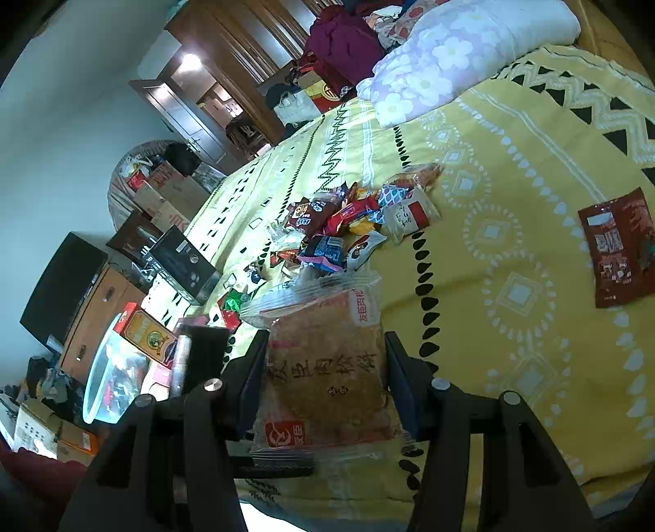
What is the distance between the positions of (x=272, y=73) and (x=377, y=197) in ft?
6.485

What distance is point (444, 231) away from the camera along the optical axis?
27.9 centimetres

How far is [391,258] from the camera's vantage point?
304 mm

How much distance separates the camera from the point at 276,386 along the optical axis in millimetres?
101

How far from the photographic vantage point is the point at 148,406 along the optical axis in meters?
0.059

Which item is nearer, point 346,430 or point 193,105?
point 346,430

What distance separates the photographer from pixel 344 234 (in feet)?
1.231

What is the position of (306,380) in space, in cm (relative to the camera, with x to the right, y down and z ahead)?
(-0.9, 4.6, 10.0)

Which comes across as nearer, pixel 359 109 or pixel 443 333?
pixel 443 333

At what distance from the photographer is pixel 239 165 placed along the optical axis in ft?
8.845

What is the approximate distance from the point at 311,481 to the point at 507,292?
9.97 inches

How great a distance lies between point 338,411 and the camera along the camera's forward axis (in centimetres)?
9.3

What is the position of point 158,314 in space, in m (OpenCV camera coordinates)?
(-0.557, 0.138, 0.689)

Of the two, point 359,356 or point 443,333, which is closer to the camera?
point 359,356

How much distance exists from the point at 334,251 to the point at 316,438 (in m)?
0.257

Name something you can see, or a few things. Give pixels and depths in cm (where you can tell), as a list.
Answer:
- brown pork-floss cake pack (328, 377): 10.0 cm
- clear plastic bin (111, 373)
- dark red packet (618, 250)
- floral pillow (450, 57)
- yellow bedspread (512, 205): 22.4 cm

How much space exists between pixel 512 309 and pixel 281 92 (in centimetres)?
199.2

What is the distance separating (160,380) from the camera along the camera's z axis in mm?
412
